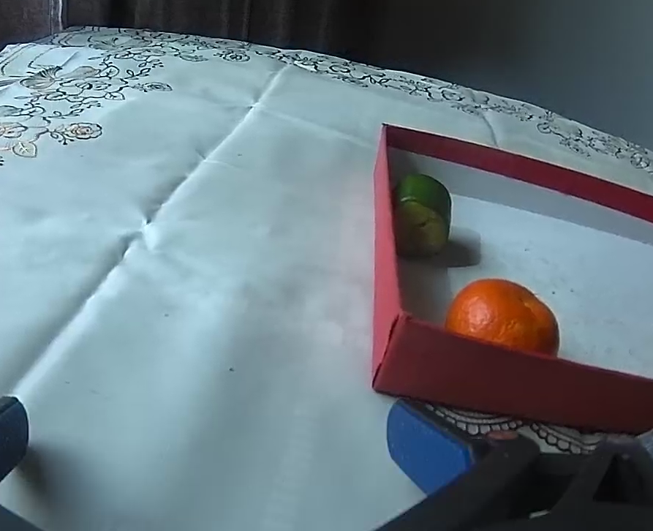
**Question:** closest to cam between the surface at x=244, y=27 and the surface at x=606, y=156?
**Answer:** the surface at x=606, y=156

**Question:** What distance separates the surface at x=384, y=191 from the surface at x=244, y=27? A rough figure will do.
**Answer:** about 29 inches

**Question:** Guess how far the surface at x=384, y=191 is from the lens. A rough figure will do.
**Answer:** about 10 inches

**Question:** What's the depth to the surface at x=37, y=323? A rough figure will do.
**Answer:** about 7 inches

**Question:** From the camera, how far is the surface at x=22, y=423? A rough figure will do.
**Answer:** about 5 inches

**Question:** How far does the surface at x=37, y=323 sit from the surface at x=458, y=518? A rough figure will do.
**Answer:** about 7 inches

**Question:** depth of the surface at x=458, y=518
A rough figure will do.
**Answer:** about 3 inches

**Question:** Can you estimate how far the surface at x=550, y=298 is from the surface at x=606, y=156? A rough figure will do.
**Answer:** about 13 inches

